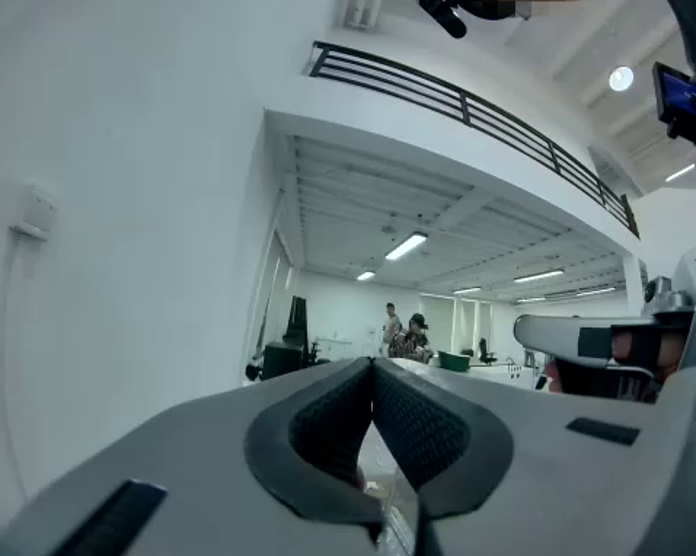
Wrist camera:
> Check which of the spot at pixel column 561, row 137 and the spot at pixel column 507, row 121 is farther from the camera.
The spot at pixel column 561, row 137 sits farther back.
> Check which of the spot at pixel column 497, row 73 and the spot at pixel column 194, row 185 is farther from the camera.
The spot at pixel column 497, row 73 sits farther back.
> Check which of the spot at pixel column 466, row 104 and the spot at pixel column 348, row 245 is farther from the camera.
The spot at pixel column 348, row 245 sits farther back.
> what is distance of the spot at pixel column 479, row 251 to the camera
Roughly 364 cm.
